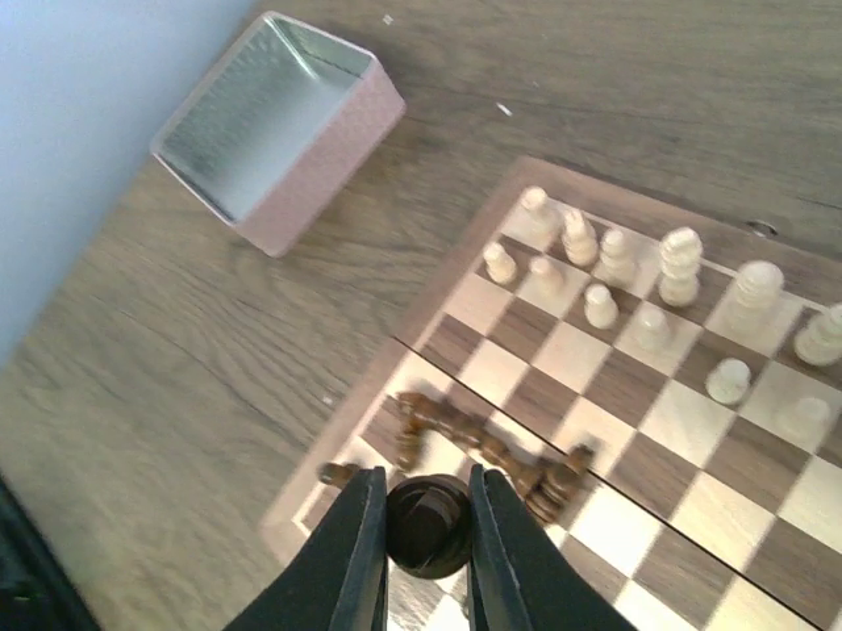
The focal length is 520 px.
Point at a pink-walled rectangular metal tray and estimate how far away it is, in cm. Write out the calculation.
Pixel: (287, 115)
Endpoints: (209, 206), (348, 43)
Apparent size = sqrt((348 - 209)^2 + (206 - 43)^2) = 214 px
Real size ≈ 19.7 cm
Distance from the camera = focal length * real size / apparent size = 520 * 19.7 / 214 = 47.9 cm
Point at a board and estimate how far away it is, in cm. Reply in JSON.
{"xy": [703, 522], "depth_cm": 21.7}
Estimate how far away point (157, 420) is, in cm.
40.8
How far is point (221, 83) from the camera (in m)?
0.48
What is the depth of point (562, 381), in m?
0.26
